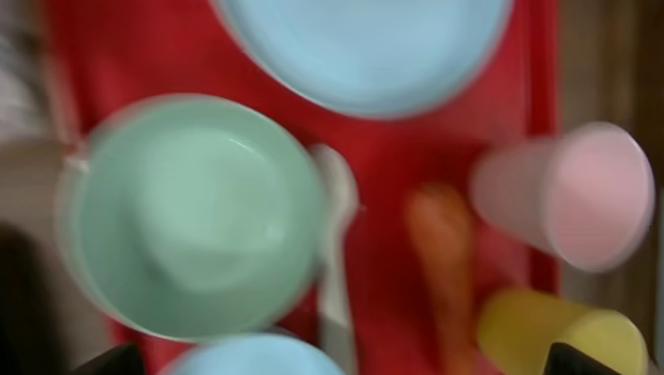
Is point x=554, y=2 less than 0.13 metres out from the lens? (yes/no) no
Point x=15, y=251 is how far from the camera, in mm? Roughly 236 millimetres.
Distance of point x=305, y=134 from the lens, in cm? About 27.0 centimetres.
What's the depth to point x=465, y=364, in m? It's about 0.300 metres away.
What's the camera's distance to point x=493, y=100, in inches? 11.9 inches, roughly.
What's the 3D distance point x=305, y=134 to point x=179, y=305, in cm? Around 12.2 centimetres, point to point.
